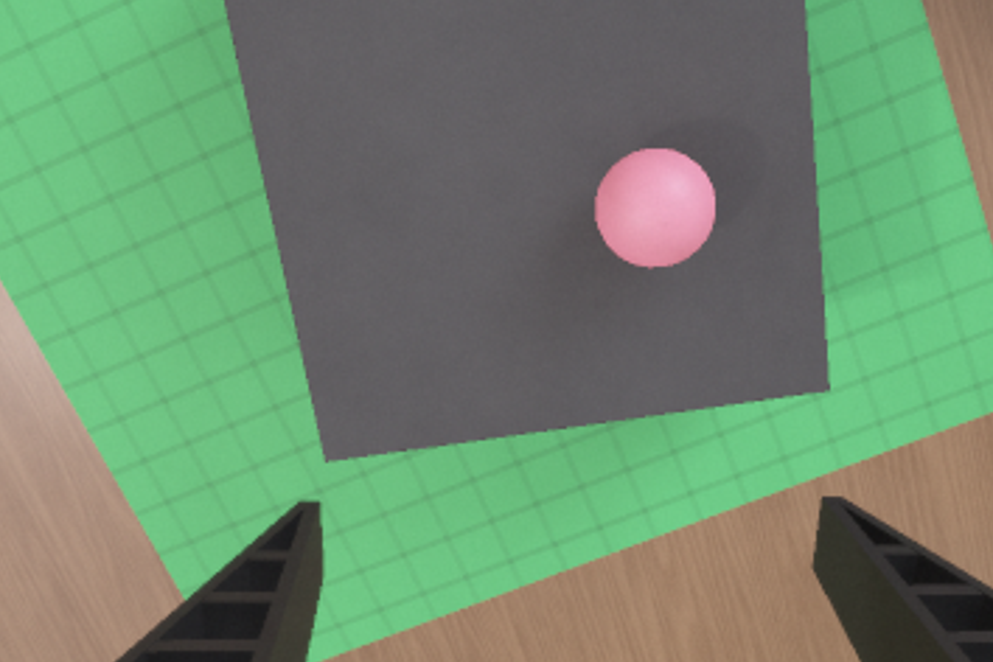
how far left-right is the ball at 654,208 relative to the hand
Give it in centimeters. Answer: right: 4.5 cm
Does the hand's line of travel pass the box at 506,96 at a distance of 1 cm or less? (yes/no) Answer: no
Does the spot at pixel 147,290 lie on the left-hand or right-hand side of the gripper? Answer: left
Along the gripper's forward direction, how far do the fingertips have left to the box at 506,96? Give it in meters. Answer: 0.226 m
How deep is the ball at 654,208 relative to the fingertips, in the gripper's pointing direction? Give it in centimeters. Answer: 18.4 cm
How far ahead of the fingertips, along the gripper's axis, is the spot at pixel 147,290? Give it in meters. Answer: 0.318 m
